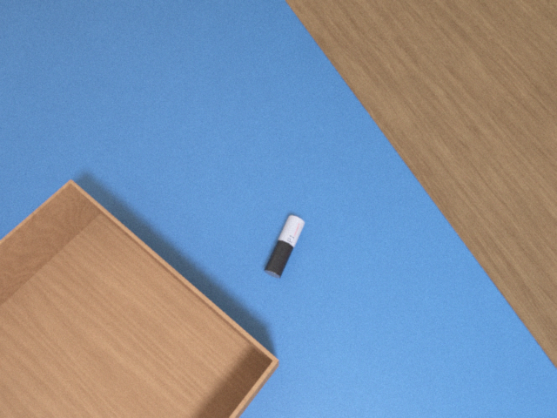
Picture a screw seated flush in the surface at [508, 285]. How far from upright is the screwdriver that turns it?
About 0 degrees

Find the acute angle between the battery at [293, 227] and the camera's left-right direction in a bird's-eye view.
About 66 degrees

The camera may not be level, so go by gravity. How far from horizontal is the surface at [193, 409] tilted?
About 0 degrees

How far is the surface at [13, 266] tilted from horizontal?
About 90 degrees

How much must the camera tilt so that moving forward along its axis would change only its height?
About 24 degrees

